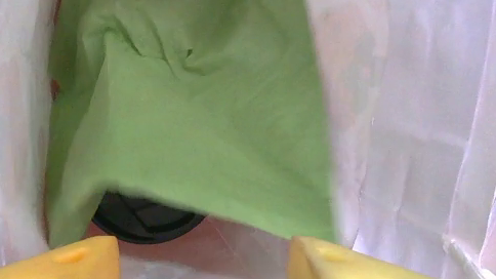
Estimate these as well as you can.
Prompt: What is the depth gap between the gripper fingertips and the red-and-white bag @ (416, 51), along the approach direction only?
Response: 5.9 centimetres along the approach axis.

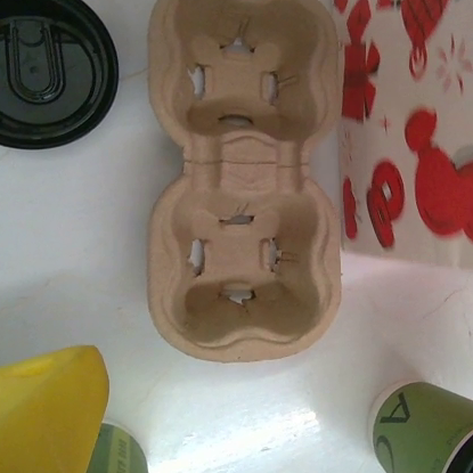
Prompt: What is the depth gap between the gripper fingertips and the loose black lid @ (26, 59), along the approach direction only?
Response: 18.8 centimetres along the approach axis.

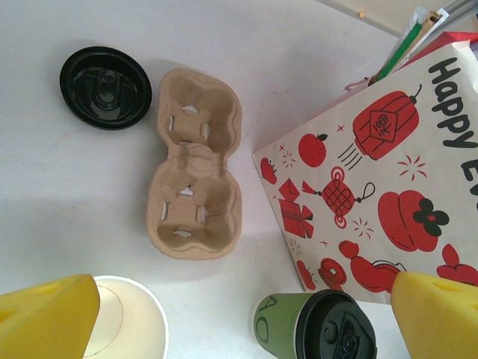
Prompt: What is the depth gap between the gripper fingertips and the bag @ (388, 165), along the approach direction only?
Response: 16.7 centimetres along the approach axis.

